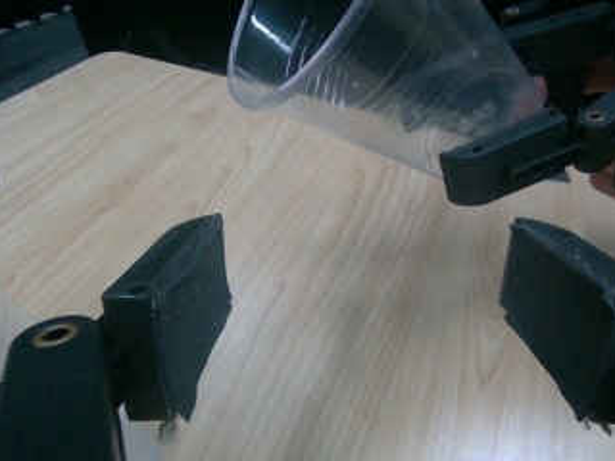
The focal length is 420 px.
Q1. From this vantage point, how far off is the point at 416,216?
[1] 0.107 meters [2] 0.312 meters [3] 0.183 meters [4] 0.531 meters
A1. 2

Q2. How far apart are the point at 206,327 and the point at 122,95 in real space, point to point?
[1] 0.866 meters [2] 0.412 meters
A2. 2

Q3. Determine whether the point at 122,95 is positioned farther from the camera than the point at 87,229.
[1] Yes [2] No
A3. 1

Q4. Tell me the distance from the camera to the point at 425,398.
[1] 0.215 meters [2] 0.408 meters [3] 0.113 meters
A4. 1

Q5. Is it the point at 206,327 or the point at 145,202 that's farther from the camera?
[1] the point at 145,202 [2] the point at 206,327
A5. 1

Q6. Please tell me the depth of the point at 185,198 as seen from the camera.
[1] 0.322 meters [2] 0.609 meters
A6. 1

